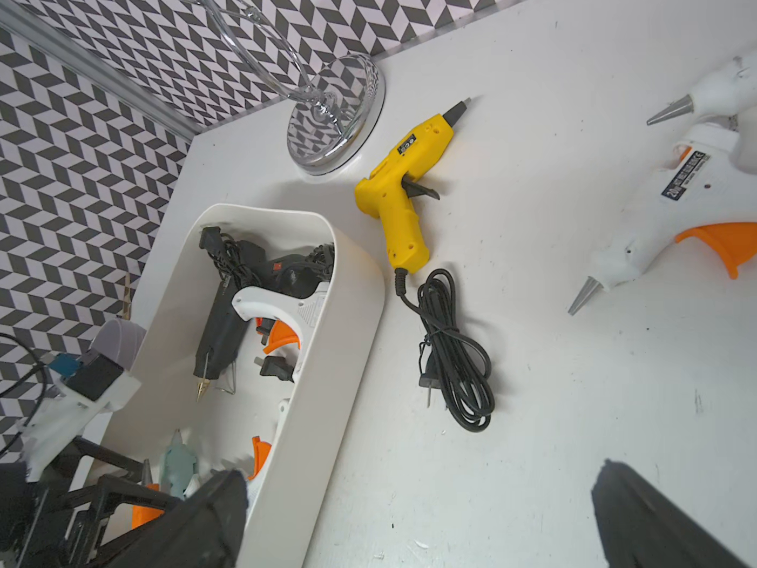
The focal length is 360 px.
<question>Does the cream-white storage box at (344, 295) lie more than 12 cm away from the gripper's fingertips in a direct line? Format: JSON</question>
<answer>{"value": true}</answer>
<question>In the image, should the cream-white storage box at (344, 295) move up or down to reach the yellow hot melt glue gun? Format: JSON</question>
<answer>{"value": "up"}</answer>
